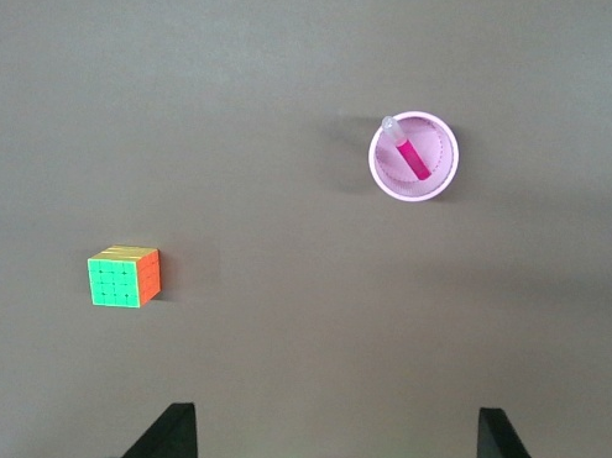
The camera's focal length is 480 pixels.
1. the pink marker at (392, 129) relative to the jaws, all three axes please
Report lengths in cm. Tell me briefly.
It needs 3.4 cm right, 15.6 cm up and 31.0 cm forward.
